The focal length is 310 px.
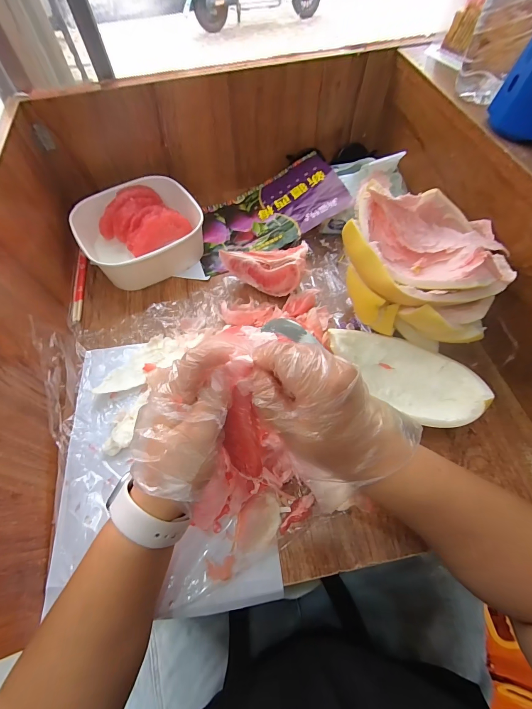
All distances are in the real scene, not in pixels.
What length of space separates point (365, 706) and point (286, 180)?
605mm

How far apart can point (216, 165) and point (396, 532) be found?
571 millimetres

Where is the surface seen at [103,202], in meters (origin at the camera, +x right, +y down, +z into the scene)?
(-0.243, -0.220, 0.482)

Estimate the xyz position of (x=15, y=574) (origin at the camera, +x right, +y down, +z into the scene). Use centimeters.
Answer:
(-20.3, 17.9, 22.4)

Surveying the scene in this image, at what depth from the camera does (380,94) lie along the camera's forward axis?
507mm

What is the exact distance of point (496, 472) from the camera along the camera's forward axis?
0.297 m

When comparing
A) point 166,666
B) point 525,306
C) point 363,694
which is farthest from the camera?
point 166,666

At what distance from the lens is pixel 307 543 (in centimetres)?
26.7

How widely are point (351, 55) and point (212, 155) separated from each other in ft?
0.730

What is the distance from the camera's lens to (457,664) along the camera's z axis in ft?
1.226

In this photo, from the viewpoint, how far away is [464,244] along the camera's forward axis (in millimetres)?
316

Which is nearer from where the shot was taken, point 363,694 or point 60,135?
point 363,694

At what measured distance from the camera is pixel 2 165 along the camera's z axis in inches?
13.99

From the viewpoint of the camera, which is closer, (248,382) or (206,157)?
(248,382)

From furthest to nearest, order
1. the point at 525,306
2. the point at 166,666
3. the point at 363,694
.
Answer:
the point at 166,666 > the point at 525,306 > the point at 363,694

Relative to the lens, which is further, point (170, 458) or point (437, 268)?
point (437, 268)

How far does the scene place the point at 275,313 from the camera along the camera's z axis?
40.2cm

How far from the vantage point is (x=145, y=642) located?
21.9cm

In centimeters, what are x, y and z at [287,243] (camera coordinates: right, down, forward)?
(2.9, -15.1, 45.9)

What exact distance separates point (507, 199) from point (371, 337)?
0.179 meters

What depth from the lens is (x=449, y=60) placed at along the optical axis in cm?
44.1

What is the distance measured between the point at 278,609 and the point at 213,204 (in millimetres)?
675

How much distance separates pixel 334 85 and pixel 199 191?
0.244 metres
